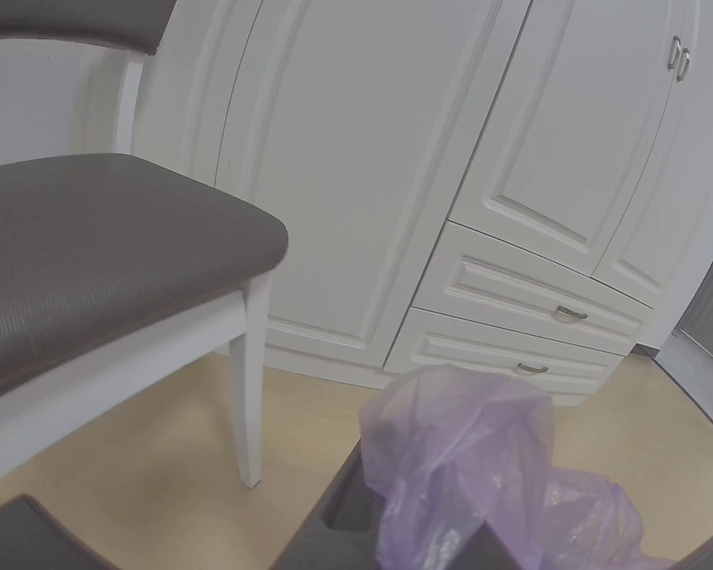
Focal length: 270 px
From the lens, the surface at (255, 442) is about 13 inches away.
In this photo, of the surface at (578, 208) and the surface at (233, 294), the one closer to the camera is the surface at (233, 294).
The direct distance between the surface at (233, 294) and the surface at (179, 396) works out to 18 inches.
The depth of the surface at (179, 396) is 19 inches.
